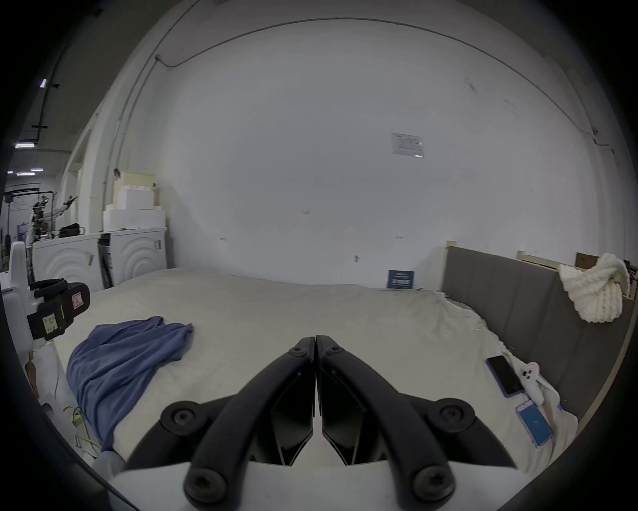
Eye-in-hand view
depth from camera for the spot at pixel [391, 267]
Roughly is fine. 117 cm
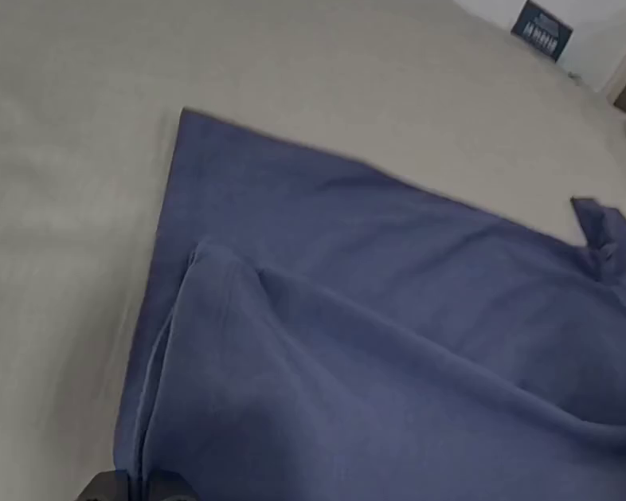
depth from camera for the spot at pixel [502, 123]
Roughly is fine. 58 cm
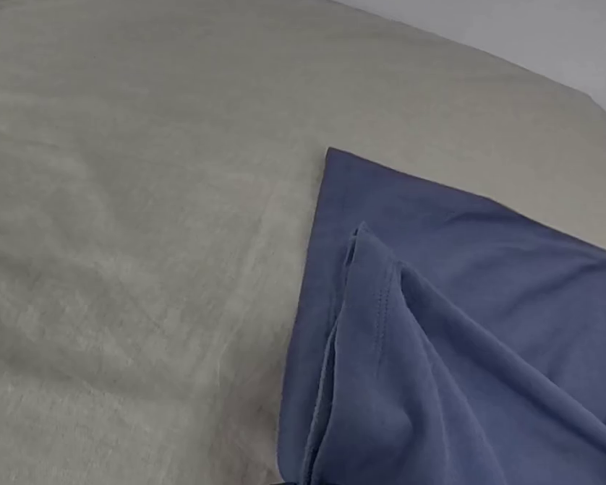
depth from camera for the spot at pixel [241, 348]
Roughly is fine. 21 cm
